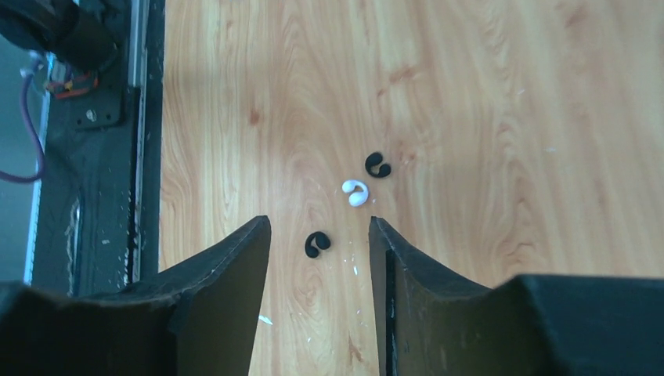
gripper to the white earbud: go left or go right?
right
Would the hand remain short of the white earbud following a 240 millimetres forward move along its axis?
no
